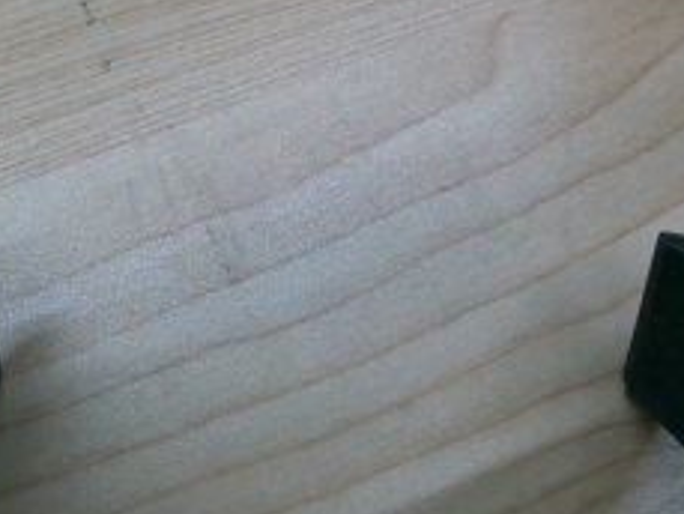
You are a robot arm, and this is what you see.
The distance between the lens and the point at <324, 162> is 0.11 m.
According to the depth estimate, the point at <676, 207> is 0.11 m from the camera.
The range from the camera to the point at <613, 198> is 0.11 m.
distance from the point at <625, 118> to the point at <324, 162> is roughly 0.05 m
